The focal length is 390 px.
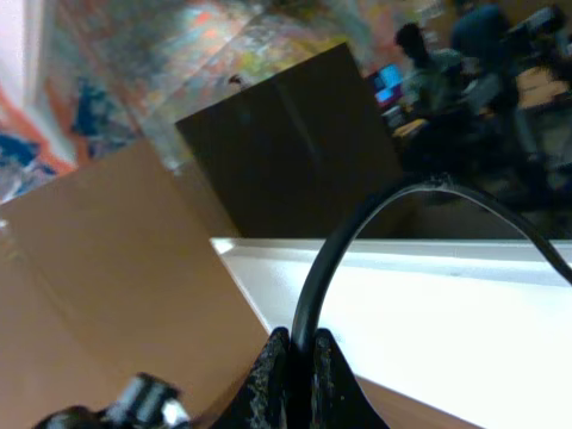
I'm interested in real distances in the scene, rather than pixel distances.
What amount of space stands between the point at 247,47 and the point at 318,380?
128.58 inches

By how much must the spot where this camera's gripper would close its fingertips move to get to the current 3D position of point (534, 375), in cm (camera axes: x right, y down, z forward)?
(35.8, 20.1, 44.8)

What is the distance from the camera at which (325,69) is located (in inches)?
58.34

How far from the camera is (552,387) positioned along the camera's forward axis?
0.53 meters

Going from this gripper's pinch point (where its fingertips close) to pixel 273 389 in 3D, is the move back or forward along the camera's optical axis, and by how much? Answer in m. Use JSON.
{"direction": "back", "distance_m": 0.029}

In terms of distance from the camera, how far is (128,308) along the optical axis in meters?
1.06

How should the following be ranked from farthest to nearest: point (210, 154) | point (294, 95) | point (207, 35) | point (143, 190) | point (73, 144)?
point (207, 35) → point (73, 144) → point (294, 95) → point (210, 154) → point (143, 190)

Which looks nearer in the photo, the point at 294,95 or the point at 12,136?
the point at 294,95

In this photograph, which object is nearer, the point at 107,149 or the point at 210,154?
the point at 210,154

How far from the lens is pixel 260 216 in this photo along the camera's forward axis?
4.454ft

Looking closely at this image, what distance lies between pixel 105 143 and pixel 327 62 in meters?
1.60

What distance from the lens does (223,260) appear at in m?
1.22

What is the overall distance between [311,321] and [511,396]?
26.61 inches

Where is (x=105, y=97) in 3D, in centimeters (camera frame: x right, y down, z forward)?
(-113.3, -73.9, 247.5)

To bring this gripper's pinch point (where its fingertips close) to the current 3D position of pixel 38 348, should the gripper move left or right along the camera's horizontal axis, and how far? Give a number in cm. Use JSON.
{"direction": "left", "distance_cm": 59.6}

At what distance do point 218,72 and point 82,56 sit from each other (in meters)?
0.90

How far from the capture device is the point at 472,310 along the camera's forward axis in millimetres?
561

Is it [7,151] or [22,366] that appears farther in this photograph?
[7,151]

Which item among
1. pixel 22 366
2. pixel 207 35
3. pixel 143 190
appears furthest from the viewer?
pixel 207 35

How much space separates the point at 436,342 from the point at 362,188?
3.145 feet

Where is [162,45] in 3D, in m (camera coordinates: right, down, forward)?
(-0.848, -1.164, 2.695)

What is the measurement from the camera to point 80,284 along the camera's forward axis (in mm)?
1008

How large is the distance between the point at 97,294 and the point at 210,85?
86.04 inches

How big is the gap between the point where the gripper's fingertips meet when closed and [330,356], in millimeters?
20

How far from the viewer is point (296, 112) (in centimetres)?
142.2

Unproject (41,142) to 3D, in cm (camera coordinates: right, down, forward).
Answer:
(-138.7, -40.9, 224.6)

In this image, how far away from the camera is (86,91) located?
2414 mm
